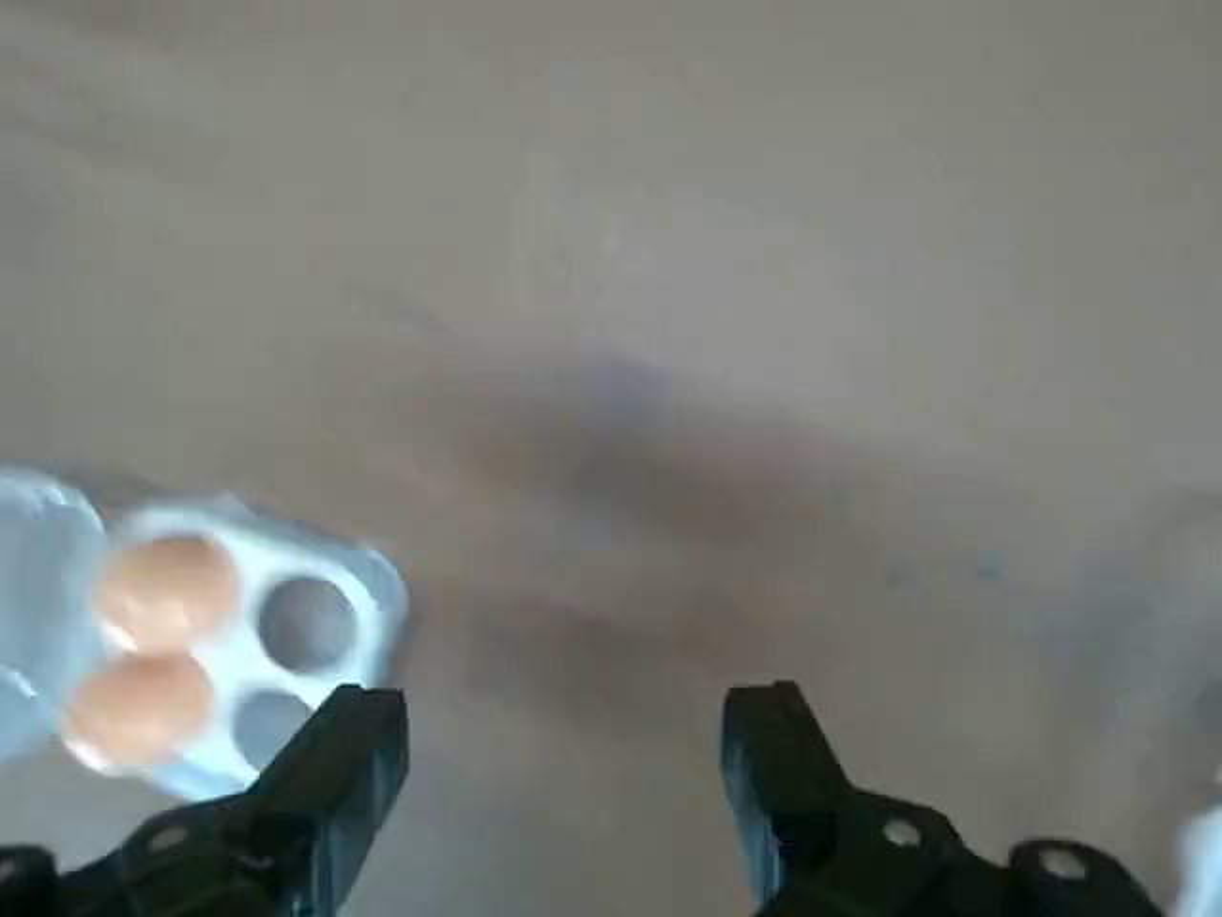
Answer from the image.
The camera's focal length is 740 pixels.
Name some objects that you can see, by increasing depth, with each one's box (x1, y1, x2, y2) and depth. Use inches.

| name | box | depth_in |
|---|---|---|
| brown egg | [92, 535, 239, 655] | 9.5 |
| brown egg | [61, 655, 214, 772] | 9.8 |
| white plastic object | [0, 468, 105, 760] | 10.3 |
| clear plastic egg carton | [107, 499, 409, 799] | 11.5 |

